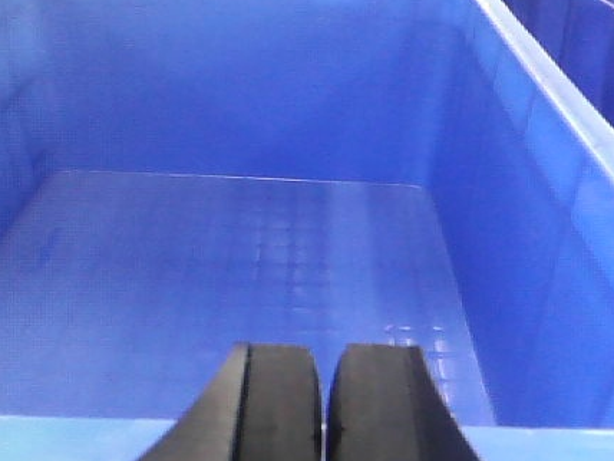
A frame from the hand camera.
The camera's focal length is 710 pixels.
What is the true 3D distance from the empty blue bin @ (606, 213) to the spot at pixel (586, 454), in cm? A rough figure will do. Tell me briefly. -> Going straight from the empty blue bin @ (606, 213) to the spot at pixel (586, 454) covers 12 cm.
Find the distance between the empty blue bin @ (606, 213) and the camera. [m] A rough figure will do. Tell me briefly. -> Seen from the camera, the empty blue bin @ (606, 213) lies at a depth of 0.24 m.
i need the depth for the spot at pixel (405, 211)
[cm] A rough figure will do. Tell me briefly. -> The spot at pixel (405, 211) is at a depth of 51 cm.
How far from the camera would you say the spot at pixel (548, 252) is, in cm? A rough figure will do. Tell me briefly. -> The range from the camera to the spot at pixel (548, 252) is 28 cm.
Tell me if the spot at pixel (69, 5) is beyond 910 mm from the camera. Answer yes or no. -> no
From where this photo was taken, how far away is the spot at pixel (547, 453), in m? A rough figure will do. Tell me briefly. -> Relative to the camera, the spot at pixel (547, 453) sits at a depth of 0.13 m.
